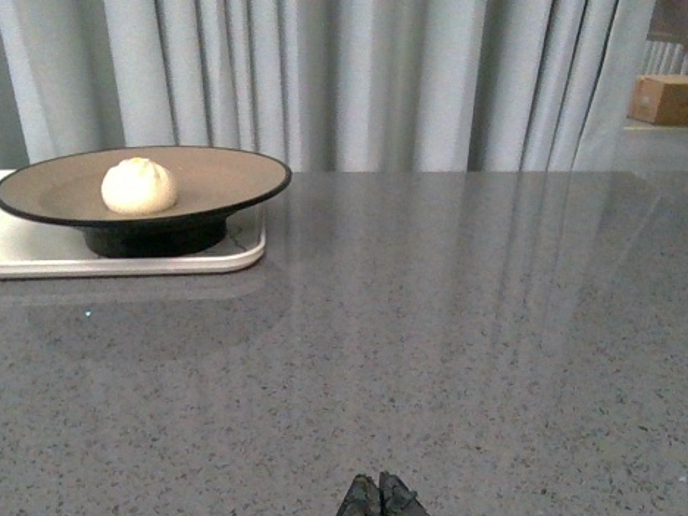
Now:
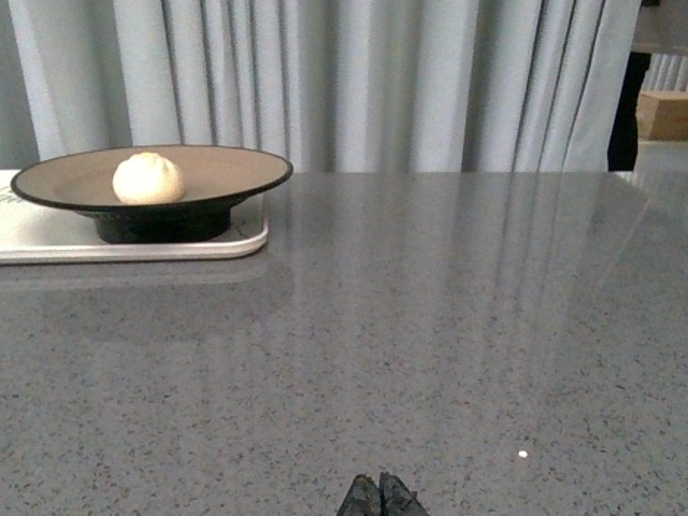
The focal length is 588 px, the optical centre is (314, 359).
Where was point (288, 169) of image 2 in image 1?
[287, 176]
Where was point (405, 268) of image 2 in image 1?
[409, 283]
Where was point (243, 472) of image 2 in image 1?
out of view
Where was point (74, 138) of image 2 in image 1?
[63, 137]
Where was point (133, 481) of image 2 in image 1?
out of view
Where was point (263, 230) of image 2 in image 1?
[261, 240]
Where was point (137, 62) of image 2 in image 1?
[128, 57]
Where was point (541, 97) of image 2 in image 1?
[551, 94]
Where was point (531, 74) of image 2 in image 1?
[540, 69]
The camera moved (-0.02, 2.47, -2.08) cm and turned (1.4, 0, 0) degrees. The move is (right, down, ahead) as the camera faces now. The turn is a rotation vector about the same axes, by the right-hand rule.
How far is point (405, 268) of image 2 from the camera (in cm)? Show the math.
Match in image 1: (409, 283)
Lens distortion: small
Without the rotation = (409, 283) rotated by (-1.4, 0, 0) degrees = (409, 298)
Disparity in y = 298 − 268 = 30 px
Pixels from centre = 298 − 359 = -61 px
Depth = (focal length × move down − pixels from centre × move ahead) ÷ disparity = (588 × 2.47 − (-61) × (-2.08)) ÷ 30 = (1452.36 − 126.88) ÷ 30 = 1325.48 ÷ 30 = 44.2 cm
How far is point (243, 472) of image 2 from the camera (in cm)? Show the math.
Match in image 1: out of view, so can't triangulate
Depth by eye ≈ 23.7 cm
